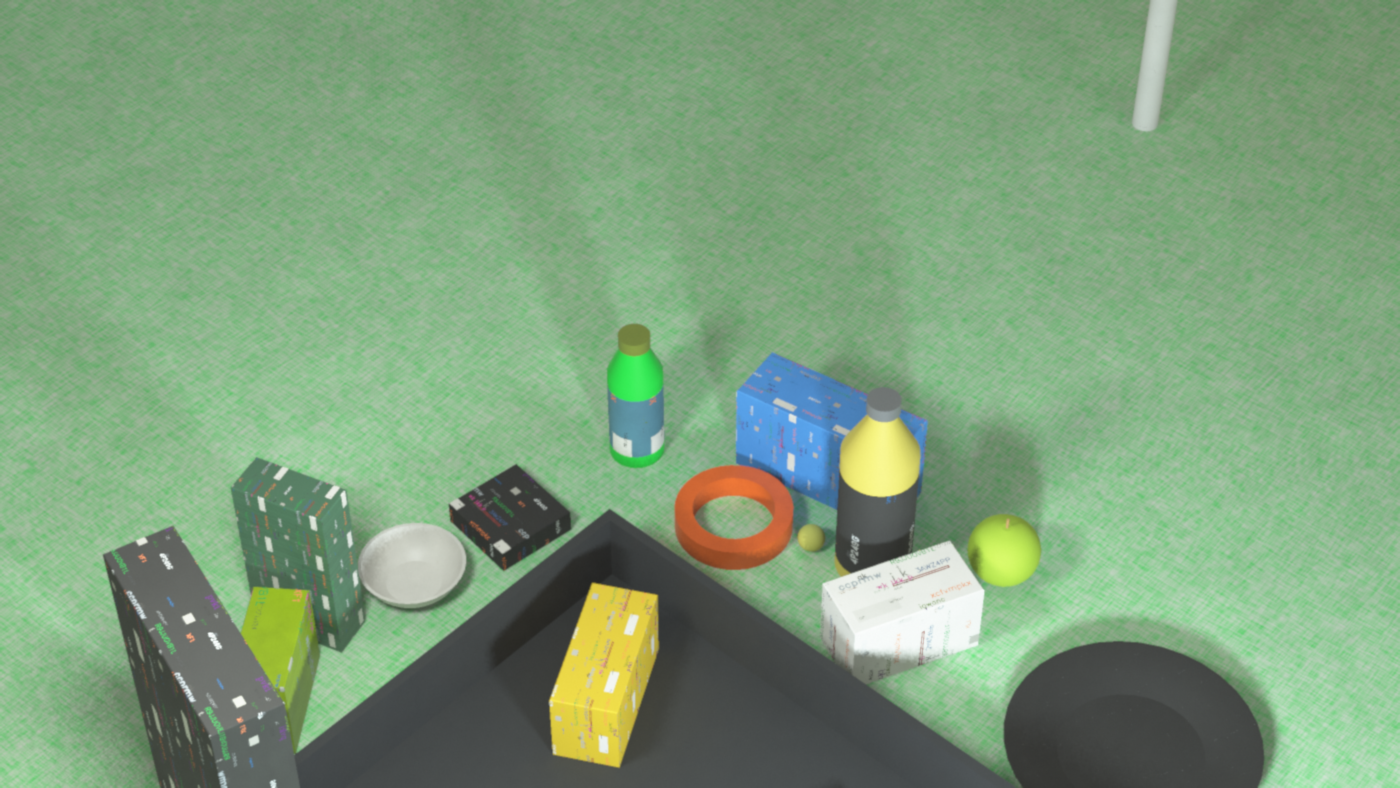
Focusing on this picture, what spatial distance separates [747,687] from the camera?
221.4 cm

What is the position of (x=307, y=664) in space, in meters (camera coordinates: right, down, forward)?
(-0.338, 0.233, 2.191)

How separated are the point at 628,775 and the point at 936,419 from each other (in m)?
0.52

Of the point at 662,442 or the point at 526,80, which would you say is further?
the point at 526,80

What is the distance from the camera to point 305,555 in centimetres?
216.9

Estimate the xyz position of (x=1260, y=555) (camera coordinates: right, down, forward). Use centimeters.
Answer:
(51.2, 14.8, 232.7)

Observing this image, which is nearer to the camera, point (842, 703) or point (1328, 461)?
point (842, 703)

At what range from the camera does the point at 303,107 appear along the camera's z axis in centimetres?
279.8

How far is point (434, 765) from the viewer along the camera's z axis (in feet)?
7.07

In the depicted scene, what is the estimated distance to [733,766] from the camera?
215.3 centimetres

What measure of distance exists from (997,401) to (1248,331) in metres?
0.28

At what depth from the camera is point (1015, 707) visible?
7.146 ft

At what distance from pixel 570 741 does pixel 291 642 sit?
24.9 centimetres

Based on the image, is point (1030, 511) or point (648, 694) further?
point (1030, 511)

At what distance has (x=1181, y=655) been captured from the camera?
87.29 inches

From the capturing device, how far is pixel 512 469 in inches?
93.30

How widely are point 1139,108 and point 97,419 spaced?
114.6cm

